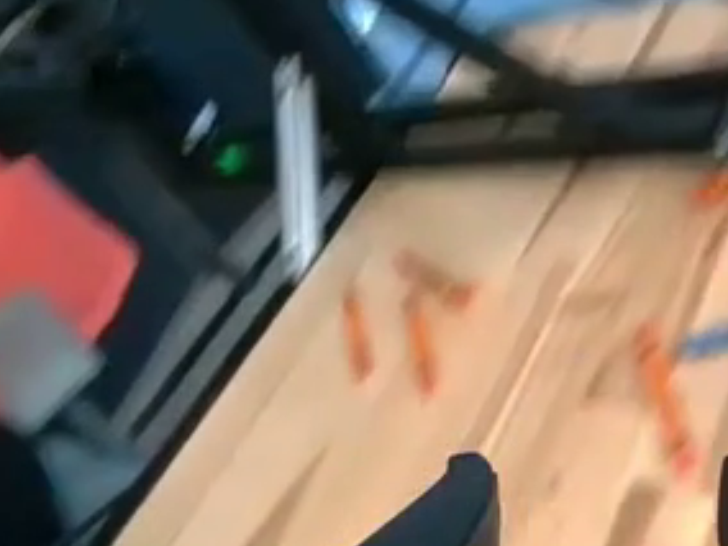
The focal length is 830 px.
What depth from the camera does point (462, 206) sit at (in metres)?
0.59

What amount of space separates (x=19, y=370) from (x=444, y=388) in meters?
0.59

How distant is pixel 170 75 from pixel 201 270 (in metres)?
1.81

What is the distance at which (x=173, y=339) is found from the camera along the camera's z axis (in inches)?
97.73

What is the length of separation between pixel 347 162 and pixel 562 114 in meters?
0.21

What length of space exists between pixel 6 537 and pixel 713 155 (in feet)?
1.61

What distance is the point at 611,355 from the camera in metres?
0.42

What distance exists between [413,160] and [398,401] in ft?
0.77

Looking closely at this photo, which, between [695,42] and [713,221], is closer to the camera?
[713,221]

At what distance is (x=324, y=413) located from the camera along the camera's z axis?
0.51 metres

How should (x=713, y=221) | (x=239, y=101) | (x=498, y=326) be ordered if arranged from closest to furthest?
1. (x=713, y=221)
2. (x=498, y=326)
3. (x=239, y=101)

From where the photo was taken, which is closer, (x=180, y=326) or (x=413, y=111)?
(x=413, y=111)

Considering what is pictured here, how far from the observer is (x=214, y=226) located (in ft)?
8.67

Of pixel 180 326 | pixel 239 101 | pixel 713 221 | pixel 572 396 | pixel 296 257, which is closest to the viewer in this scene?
pixel 572 396

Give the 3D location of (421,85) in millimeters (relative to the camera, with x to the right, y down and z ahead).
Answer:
(49, -150, 689)

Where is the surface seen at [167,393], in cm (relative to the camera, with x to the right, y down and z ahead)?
(-51.0, 32.7, 236.1)

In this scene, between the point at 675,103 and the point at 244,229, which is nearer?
the point at 675,103

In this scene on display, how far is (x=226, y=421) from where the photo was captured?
56.2 cm

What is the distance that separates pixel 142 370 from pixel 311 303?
1943mm

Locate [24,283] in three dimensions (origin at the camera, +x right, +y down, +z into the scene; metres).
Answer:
(-0.806, 0.033, 2.241)

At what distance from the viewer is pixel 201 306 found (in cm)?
255.9

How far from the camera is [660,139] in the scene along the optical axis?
19.53 inches

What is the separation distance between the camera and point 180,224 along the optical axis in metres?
2.57
